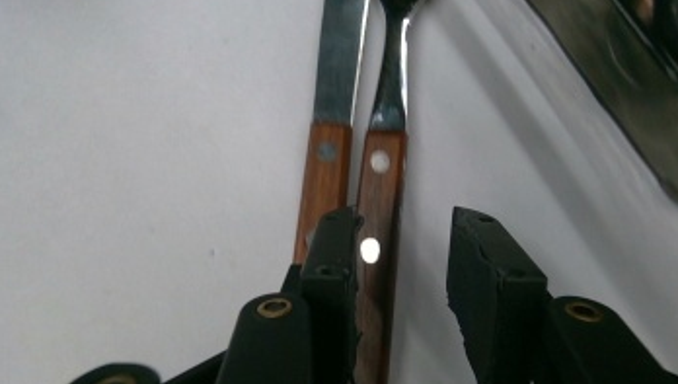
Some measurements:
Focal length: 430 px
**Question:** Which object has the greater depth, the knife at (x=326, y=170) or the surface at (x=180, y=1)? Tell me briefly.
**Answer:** My answer is the surface at (x=180, y=1).

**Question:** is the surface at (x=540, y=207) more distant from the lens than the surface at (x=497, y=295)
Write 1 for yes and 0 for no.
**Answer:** 1

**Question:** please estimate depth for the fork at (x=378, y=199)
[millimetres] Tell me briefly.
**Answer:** The fork at (x=378, y=199) sits about 123mm away.

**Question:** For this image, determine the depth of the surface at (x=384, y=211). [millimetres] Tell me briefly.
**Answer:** Roughly 116mm from the viewpoint.

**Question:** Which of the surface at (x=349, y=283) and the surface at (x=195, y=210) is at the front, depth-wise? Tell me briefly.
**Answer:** The surface at (x=349, y=283) sits closer.

